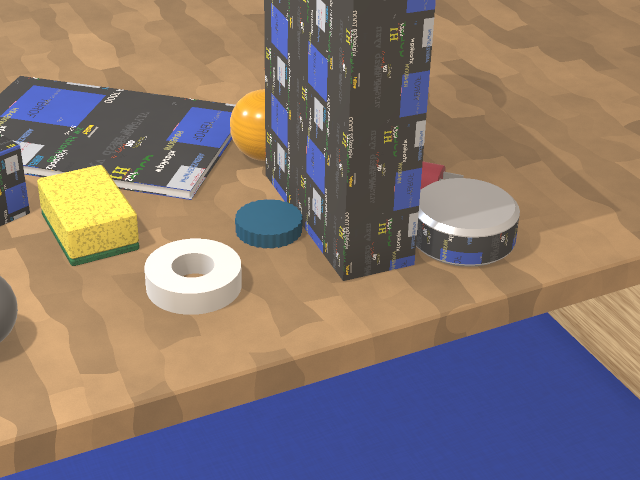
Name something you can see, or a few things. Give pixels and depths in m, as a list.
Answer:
- book [116, 134]: 1.023 m
- sponge [88, 215]: 0.861 m

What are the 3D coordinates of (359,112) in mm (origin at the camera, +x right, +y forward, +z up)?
(27, 778, 89)

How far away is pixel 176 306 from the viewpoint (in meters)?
0.81

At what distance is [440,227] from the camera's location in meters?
0.86

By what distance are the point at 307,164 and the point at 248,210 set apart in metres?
0.07

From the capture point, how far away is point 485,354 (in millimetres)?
1925

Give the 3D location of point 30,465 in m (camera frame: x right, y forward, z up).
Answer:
(-0.187, 0.722, -0.145)

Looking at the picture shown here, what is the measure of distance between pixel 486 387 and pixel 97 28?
3.060 ft

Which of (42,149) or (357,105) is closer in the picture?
(357,105)

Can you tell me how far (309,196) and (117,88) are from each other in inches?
12.93

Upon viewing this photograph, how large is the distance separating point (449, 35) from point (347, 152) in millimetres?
503

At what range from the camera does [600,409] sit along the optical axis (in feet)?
5.95

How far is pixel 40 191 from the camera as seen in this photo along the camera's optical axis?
2.966ft

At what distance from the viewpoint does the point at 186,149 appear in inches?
39.46

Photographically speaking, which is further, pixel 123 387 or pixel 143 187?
pixel 143 187

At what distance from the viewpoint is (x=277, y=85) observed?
906 mm

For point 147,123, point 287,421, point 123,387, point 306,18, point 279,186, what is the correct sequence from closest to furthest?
1. point 123,387
2. point 306,18
3. point 279,186
4. point 147,123
5. point 287,421

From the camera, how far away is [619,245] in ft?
2.96
